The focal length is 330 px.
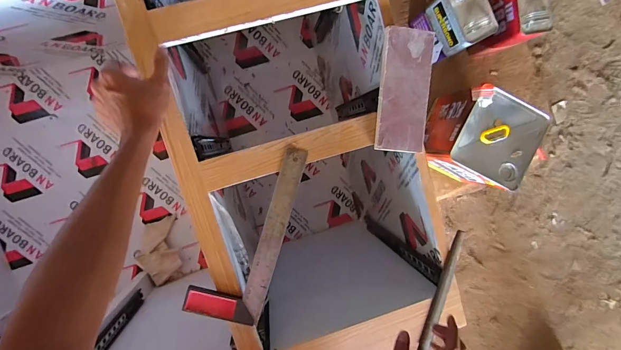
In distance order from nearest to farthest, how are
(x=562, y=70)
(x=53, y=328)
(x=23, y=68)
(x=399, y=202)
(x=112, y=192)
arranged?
(x=53, y=328)
(x=112, y=192)
(x=399, y=202)
(x=23, y=68)
(x=562, y=70)

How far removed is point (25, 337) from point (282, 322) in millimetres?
985

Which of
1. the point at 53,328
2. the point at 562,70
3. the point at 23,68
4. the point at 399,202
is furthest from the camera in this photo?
the point at 562,70

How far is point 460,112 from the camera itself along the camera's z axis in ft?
3.155

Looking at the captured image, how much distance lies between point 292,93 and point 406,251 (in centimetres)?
64.1

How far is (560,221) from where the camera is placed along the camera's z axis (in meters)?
1.316

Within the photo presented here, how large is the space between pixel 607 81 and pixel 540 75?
0.321 metres

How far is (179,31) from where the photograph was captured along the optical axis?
49.7 centimetres

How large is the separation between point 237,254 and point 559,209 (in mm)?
1340

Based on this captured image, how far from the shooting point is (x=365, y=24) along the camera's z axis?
608 millimetres

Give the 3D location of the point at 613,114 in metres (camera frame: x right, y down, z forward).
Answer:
(1.248, -0.249, 1.343)

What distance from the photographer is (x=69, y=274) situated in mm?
296

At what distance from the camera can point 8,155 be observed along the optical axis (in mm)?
1018

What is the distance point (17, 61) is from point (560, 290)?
2.083 meters

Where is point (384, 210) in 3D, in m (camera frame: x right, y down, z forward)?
(0.192, 0.093, 0.847)

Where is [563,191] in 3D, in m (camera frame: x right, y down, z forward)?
(1.016, 0.065, 1.311)

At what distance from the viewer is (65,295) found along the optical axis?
11.28 inches

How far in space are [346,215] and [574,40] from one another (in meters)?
1.164

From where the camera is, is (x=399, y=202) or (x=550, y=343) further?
(x=550, y=343)

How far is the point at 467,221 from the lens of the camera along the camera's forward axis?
1.274 meters

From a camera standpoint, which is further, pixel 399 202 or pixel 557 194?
pixel 557 194

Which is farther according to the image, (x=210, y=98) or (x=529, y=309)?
(x=529, y=309)

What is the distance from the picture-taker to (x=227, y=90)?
3.522 feet
